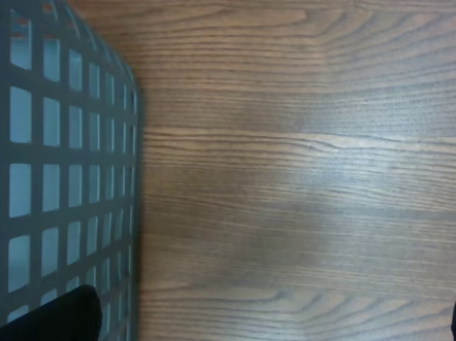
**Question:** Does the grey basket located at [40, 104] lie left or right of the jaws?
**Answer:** With respect to the fingers, the grey basket is located on the left.

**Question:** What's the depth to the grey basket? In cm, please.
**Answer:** The camera sees the grey basket at a depth of 19.1 cm.

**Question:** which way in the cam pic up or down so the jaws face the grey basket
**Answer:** To face the grey basket head-on, the arm should shift in its camera frame up.

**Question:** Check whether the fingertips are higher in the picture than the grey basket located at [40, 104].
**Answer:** No.

